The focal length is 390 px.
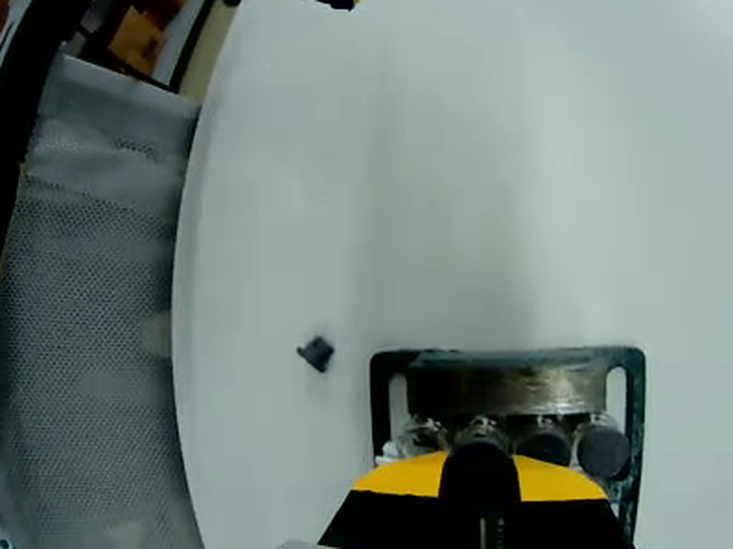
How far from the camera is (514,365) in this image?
0.456 ft

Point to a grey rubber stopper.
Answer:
[481,452]

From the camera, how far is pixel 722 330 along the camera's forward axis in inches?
5.47

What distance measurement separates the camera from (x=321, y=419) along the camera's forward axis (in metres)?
0.211

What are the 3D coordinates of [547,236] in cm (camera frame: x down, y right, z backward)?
(-1.9, 9.0, -17.9)

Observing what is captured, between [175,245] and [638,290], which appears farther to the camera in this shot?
[175,245]

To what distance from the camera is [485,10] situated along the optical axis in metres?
0.209

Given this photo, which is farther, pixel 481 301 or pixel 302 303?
pixel 302 303

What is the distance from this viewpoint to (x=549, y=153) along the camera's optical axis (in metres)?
0.184

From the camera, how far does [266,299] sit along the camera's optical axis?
232 mm

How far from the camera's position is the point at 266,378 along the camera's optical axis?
0.226 meters

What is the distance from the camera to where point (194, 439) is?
245 mm

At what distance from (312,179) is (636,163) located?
186mm

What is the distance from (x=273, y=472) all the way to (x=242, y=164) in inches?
7.79

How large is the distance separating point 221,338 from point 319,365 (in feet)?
0.261

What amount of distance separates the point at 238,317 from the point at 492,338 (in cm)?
15.3

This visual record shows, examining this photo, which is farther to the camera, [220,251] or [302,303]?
[220,251]

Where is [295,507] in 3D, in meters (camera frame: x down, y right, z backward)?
(0.142, -0.053, -0.212)
